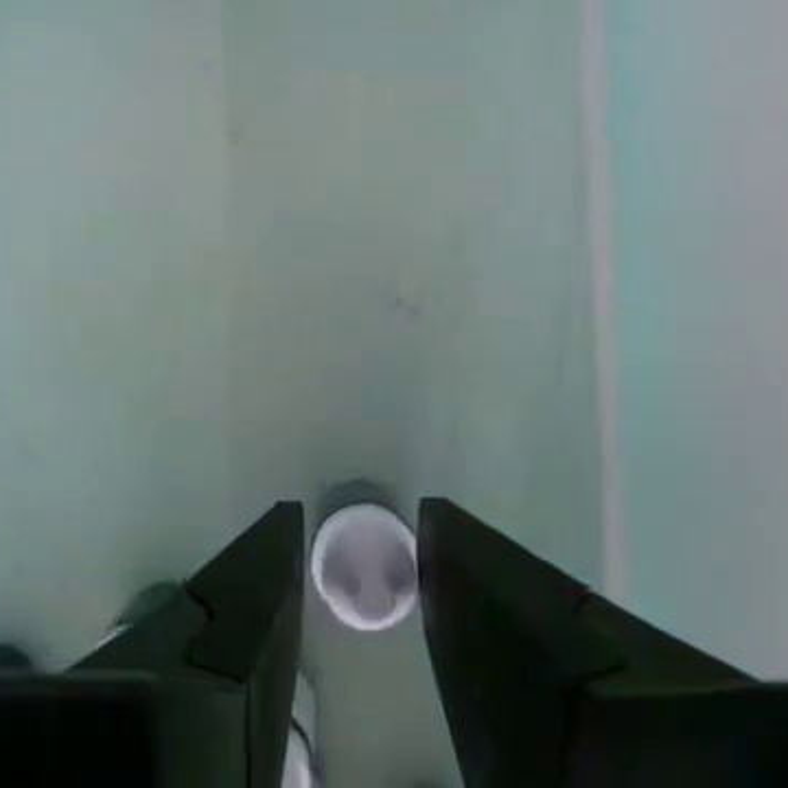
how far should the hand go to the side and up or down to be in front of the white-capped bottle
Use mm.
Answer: 0 mm left, 4 mm down
